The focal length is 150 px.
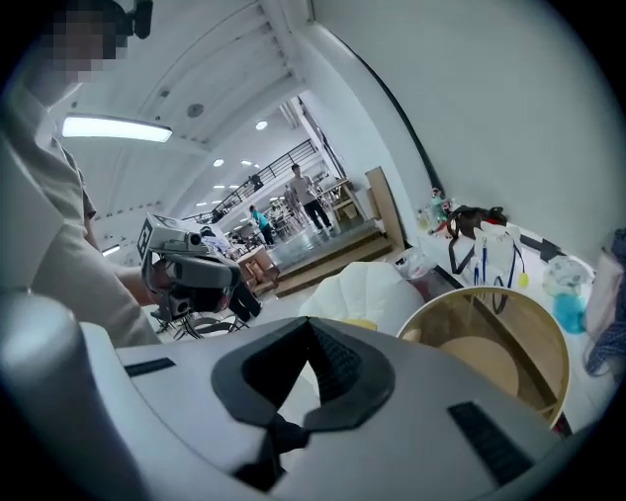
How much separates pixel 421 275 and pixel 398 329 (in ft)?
1.648

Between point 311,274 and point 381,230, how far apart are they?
1.287m

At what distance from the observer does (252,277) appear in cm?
264.3

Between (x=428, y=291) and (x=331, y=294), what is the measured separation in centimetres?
82.8

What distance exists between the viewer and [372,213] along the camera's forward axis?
2.423 m

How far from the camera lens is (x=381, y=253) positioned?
1.908 meters

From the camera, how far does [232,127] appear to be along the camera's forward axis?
1.846 m

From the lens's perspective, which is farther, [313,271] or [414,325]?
[313,271]

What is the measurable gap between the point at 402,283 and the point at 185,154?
344.7 cm

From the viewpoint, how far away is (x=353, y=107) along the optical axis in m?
1.004

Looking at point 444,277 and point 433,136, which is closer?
point 433,136

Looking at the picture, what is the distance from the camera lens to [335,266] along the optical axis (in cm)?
211.8

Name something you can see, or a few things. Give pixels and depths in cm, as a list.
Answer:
- sofa (359,290): 99.8 cm

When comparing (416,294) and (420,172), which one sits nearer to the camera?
(416,294)

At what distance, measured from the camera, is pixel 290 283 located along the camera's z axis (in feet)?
7.720

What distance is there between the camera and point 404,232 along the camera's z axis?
157.3cm

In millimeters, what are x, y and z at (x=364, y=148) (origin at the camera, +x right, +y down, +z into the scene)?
(580, -1135, 1419)

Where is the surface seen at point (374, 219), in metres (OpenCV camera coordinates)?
(1.049, -0.519, 2.416)
